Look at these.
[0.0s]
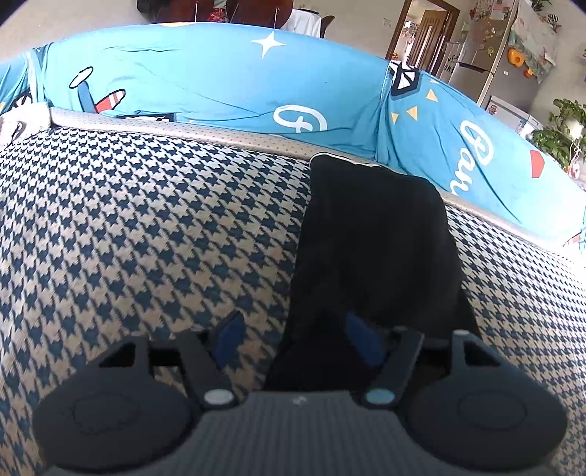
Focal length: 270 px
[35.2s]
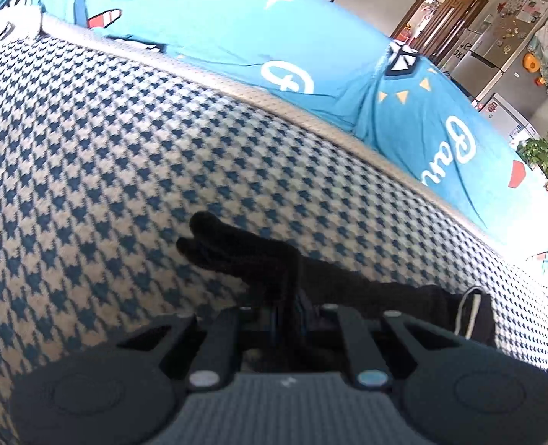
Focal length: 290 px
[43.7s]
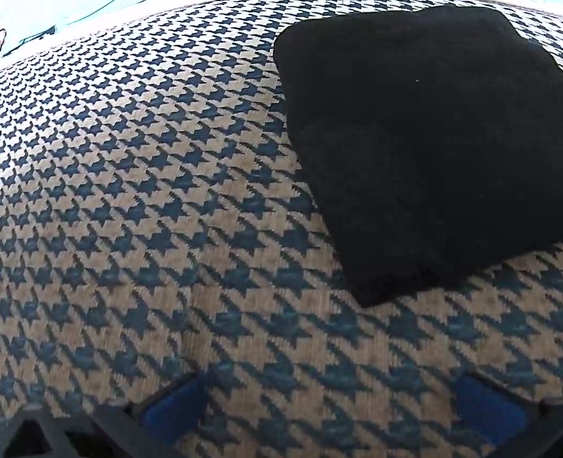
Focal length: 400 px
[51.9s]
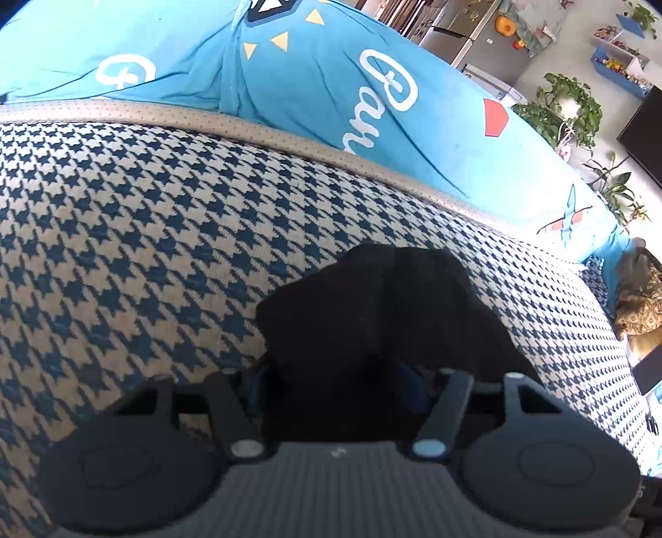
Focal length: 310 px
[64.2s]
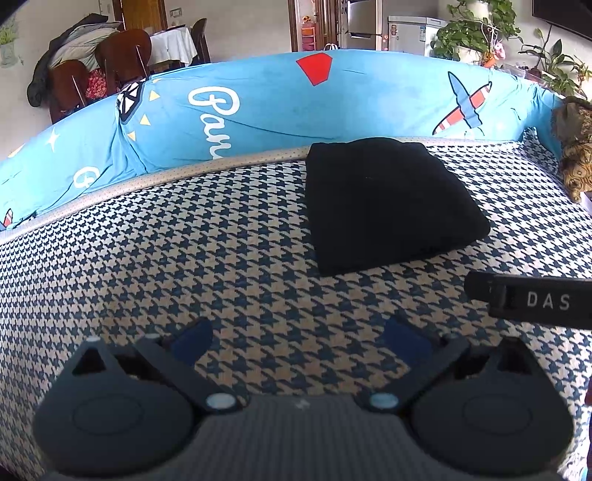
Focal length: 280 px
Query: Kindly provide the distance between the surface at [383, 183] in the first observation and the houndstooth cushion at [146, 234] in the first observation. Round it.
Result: 25 centimeters or so.
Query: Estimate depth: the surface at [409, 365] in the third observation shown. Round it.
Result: Depth: 14 centimeters.
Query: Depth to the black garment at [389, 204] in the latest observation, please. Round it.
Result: That's 30 centimeters.
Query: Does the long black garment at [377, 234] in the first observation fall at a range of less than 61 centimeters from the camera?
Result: Yep.
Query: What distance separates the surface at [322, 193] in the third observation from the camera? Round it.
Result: Maybe 19 centimeters.
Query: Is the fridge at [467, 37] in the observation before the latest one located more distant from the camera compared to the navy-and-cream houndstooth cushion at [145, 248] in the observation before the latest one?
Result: Yep.
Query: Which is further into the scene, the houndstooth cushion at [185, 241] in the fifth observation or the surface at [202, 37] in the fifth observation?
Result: The surface at [202, 37] in the fifth observation, it's more distant.
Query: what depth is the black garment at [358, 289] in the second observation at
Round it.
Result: It's roughly 23 centimeters from the lens.
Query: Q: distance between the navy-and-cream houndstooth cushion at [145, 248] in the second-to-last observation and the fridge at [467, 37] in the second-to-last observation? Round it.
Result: Best guess: 237 centimeters.
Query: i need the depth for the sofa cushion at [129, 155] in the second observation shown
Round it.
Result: Roughly 24 centimeters.
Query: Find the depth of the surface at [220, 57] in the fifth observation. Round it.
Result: The depth is 302 centimeters.
